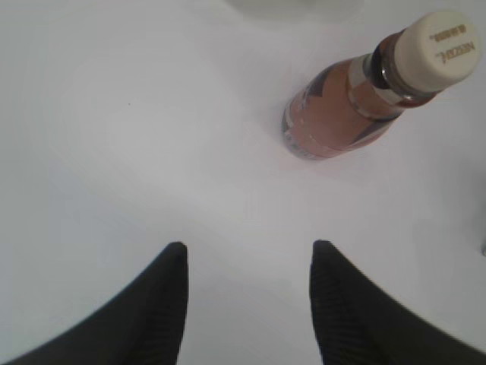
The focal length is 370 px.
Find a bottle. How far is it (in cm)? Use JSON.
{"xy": [357, 98], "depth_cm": 19.7}
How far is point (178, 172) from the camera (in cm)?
28.5
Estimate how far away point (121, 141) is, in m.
0.280
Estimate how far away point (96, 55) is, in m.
0.283
